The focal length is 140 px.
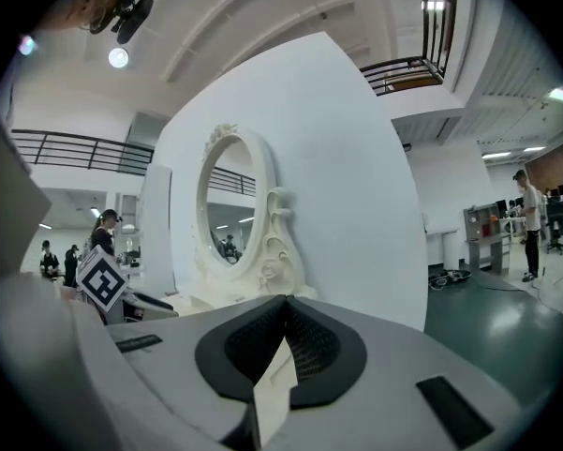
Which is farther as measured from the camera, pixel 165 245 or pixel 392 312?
pixel 165 245

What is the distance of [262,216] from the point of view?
0.412 metres

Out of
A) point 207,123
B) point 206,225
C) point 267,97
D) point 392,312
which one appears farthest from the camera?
point 207,123

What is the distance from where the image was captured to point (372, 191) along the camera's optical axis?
1.002ft

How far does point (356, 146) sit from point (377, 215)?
0.192 m

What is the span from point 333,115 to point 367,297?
0.528 m

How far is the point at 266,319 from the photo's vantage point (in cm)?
8.5

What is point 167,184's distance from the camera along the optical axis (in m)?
1.182

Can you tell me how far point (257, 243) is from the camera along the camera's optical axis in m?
0.425

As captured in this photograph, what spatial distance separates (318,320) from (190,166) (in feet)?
3.927

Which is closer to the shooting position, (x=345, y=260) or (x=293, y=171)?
(x=345, y=260)

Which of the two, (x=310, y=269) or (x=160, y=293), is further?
(x=160, y=293)

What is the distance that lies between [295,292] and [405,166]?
426 millimetres

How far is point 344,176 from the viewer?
34.4 centimetres

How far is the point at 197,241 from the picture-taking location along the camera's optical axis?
685 mm

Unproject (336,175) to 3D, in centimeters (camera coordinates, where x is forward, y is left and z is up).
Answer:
(35.5, -14.9, 13.5)

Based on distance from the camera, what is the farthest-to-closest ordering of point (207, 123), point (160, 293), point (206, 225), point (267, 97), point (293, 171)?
point (160, 293) → point (207, 123) → point (206, 225) → point (267, 97) → point (293, 171)

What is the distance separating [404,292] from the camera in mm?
252

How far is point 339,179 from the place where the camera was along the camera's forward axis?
1.150 ft

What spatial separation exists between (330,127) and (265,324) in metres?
0.484

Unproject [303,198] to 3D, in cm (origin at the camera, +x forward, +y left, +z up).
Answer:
(40.8, -6.3, 8.0)

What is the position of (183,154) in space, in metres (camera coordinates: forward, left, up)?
(1.039, 0.881, 0.631)

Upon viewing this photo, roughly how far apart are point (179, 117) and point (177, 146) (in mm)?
707
